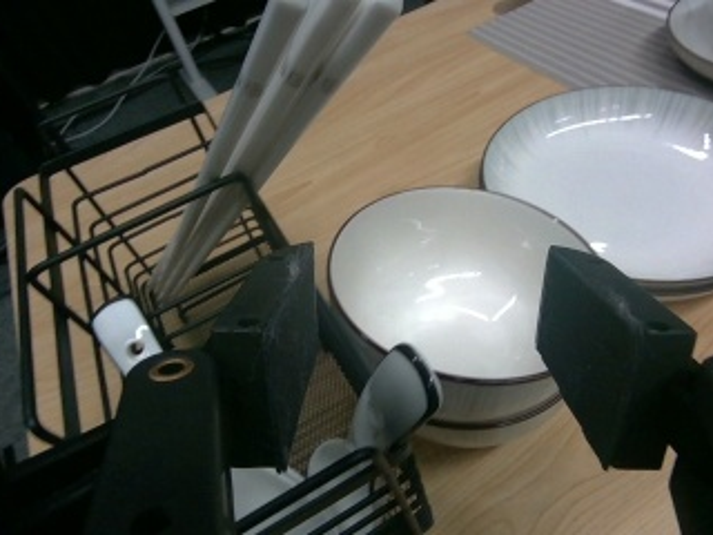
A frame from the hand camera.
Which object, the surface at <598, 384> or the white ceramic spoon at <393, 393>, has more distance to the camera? white ceramic spoon at <393, 393>
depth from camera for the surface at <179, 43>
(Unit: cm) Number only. 172
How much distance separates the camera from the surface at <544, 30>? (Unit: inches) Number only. 19
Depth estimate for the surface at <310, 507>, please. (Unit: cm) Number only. 10
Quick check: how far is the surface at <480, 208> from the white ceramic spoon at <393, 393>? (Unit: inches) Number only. 6
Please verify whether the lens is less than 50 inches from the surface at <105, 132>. no
